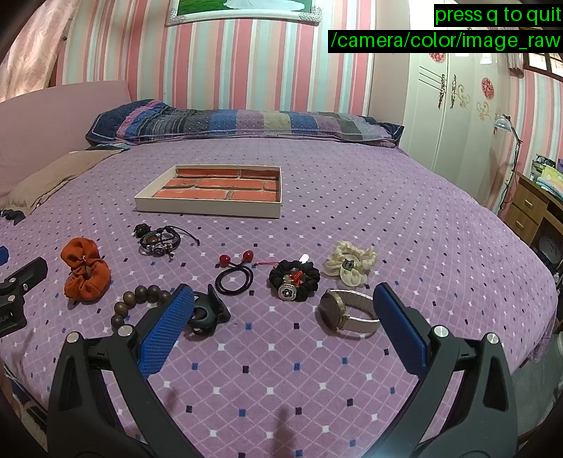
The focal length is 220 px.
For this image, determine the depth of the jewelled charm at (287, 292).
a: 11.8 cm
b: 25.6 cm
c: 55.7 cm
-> b
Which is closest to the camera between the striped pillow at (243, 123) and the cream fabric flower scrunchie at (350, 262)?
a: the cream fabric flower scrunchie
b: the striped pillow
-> a
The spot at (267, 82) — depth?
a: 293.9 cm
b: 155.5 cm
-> b
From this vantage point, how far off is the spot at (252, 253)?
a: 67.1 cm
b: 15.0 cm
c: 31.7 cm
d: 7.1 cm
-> c
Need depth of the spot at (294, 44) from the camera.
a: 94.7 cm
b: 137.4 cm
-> b
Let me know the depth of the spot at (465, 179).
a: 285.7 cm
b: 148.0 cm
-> b
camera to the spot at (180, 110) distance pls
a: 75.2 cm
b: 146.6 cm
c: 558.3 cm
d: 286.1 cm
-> b
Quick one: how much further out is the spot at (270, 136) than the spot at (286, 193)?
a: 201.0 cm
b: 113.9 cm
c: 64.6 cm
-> c
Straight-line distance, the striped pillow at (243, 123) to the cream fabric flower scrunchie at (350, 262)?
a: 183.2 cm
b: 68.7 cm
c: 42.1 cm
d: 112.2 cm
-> d
